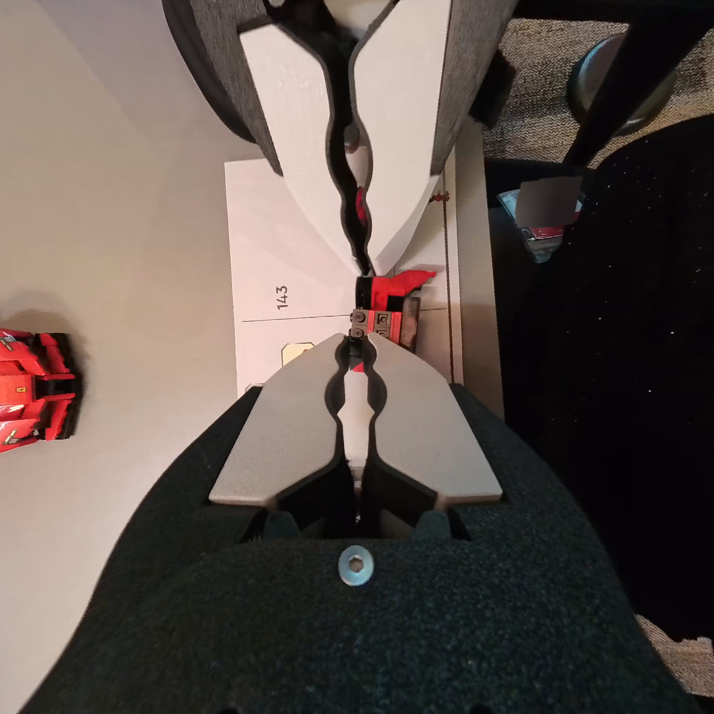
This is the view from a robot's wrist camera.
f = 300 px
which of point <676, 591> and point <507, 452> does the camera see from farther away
point <676, 591>
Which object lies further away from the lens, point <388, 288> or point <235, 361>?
point <235, 361>
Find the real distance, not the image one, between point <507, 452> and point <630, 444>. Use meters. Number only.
0.128
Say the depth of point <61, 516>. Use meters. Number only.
0.185
